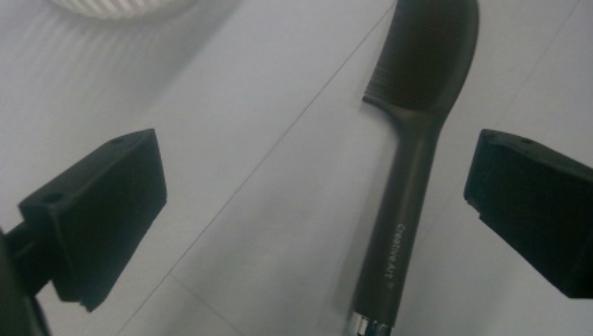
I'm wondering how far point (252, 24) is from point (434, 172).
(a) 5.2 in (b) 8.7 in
a
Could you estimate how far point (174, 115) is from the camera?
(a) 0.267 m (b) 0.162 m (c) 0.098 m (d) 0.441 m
b
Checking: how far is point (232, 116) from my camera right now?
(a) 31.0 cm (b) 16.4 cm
b
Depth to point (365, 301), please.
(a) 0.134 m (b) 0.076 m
a
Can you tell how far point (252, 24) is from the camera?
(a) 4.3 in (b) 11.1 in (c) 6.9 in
c
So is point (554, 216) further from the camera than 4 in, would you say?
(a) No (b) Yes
a
